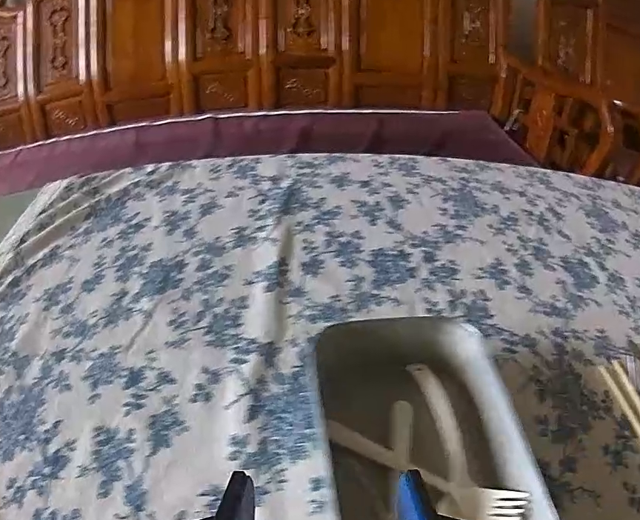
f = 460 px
> Depth estimate for the spot at pixel column 166, row 73, please.
Options: 2.429 meters | 1.169 meters
1.169 meters
> Depth estimate for the spot at pixel column 241, row 270, please.
Options: 0.653 meters | 0.444 meters
0.444 meters
> Depth estimate for the spot at pixel column 258, row 249, please.
Options: 0.474 meters | 0.709 meters | 1.059 meters
0.474 meters
> Depth estimate for the spot at pixel column 36, row 248, please.
Options: 0.488 meters | 0.694 meters | 0.987 meters | 1.404 meters
0.488 meters
